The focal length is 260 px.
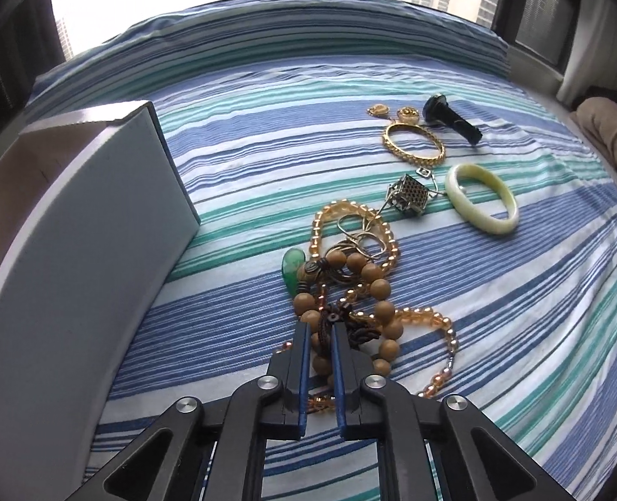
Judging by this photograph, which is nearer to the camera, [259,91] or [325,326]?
[325,326]

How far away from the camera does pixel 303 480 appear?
0.096 metres

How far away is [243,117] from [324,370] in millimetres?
263

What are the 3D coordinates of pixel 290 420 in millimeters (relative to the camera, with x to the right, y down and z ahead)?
(-6, 49, 65)

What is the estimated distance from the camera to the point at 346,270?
0.513ft

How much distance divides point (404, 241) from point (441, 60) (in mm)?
566

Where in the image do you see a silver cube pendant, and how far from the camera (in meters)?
(408,192), 0.181 meters

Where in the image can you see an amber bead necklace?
(432, 314)

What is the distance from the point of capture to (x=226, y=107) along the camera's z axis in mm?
278

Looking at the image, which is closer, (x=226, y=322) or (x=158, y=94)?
(x=226, y=322)

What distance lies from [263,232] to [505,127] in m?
0.382

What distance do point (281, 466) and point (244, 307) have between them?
9.3cm

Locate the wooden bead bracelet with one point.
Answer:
(380, 288)

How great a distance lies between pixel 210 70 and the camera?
1.200 ft

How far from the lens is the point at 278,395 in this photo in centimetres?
7.4

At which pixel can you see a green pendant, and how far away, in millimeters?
[293, 269], 153 millimeters

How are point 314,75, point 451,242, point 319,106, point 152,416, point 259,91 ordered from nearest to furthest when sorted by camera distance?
point 152,416
point 451,242
point 319,106
point 259,91
point 314,75

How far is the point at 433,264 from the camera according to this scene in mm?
164

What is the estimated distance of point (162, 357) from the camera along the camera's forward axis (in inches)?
5.09

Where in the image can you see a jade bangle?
(453, 190)

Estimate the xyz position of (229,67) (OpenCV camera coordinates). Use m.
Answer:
(-0.142, -0.325, 0.370)

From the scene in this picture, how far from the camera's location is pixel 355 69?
356 mm

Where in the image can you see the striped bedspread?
(535, 322)
